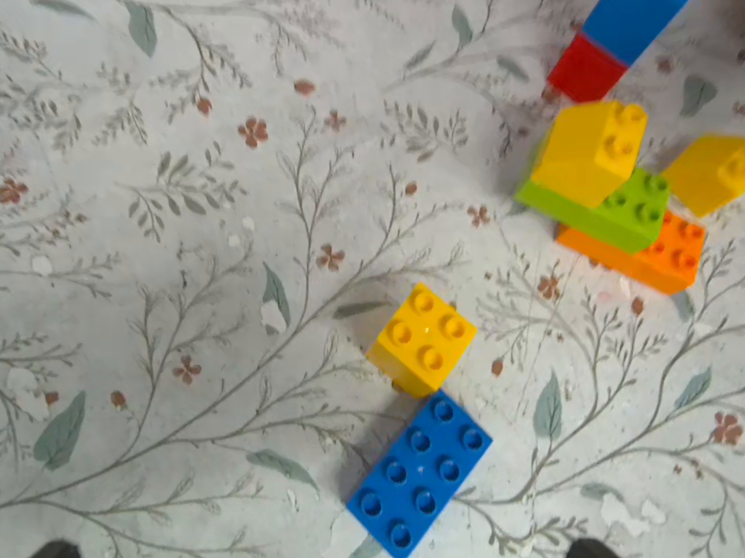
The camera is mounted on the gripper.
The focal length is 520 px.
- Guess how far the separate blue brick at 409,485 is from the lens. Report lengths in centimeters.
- ~21.5 centimeters
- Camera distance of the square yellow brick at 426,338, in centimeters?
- ~21.7 centimeters
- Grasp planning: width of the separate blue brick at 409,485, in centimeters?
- ~3.2 centimeters
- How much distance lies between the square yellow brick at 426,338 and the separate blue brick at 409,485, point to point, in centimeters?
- ~5.8 centimeters
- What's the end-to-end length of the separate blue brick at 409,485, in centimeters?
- ~6.1 centimeters
